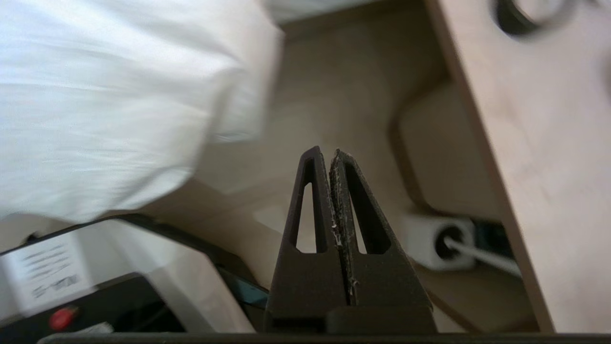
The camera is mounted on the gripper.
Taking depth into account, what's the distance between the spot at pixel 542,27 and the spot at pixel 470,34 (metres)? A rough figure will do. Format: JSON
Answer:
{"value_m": 0.06}
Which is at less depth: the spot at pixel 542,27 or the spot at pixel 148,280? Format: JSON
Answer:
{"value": "spot at pixel 542,27"}
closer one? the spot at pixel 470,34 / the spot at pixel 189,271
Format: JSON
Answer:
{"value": "spot at pixel 470,34"}
